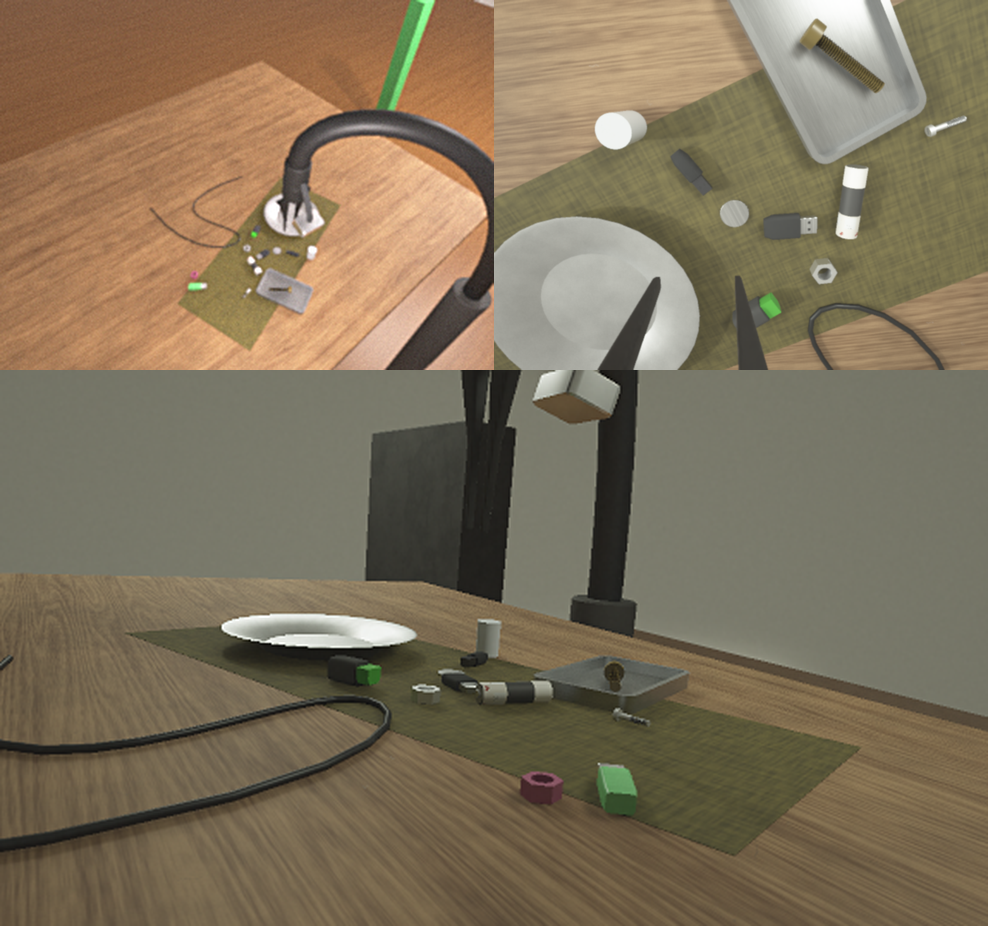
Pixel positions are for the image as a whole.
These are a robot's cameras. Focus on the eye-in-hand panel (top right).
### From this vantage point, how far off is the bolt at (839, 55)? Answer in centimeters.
Its depth is about 17.2 centimeters.

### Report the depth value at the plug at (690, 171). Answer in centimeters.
19.3 centimeters or so.

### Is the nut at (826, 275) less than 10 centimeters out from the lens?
No.

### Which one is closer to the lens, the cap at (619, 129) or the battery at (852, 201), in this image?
Pretty sure it's the cap.

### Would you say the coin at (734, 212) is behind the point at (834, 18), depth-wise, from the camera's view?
Yes.

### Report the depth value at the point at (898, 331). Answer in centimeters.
24.7 centimeters.

